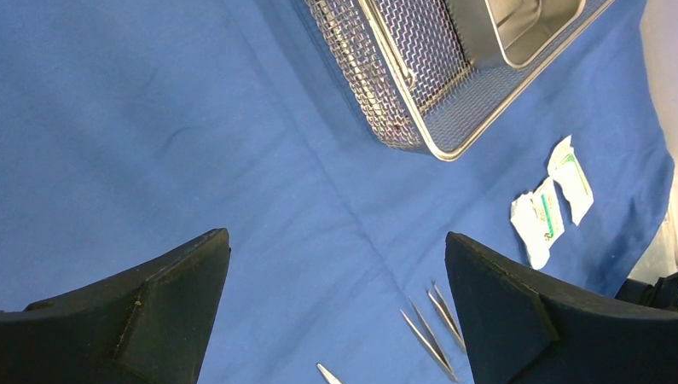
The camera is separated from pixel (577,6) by 380 millimetres.
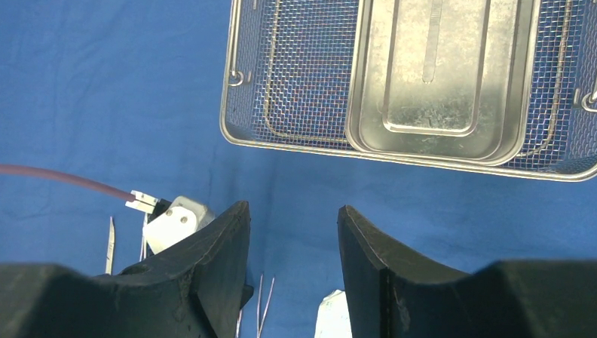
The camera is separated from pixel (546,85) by 320 millimetres.
